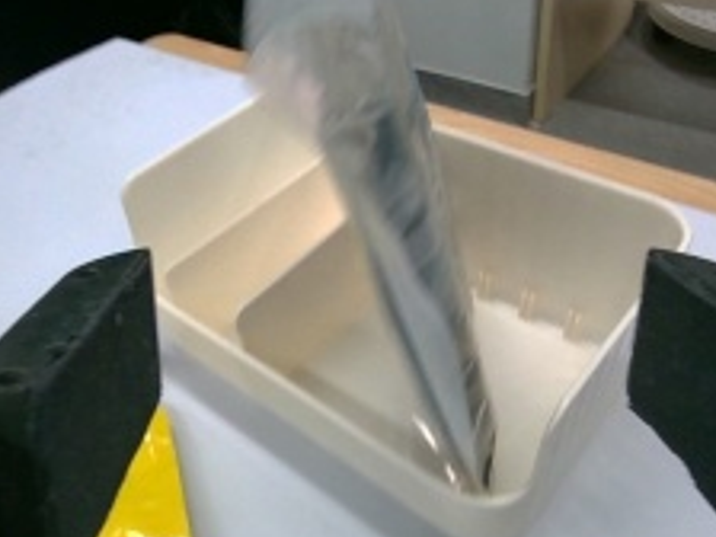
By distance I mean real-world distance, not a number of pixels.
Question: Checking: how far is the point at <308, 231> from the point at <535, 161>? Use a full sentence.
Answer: A straight line from the point at <308, 231> to the point at <535, 161> would be 5.4 inches long.

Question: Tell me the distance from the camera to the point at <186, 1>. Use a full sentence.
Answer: In camera coordinates, the point at <186, 1> has a depth of 60.4 inches.

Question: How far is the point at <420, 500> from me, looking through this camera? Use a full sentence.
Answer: The distance from the camera to the point at <420, 500> is 10.6 inches.

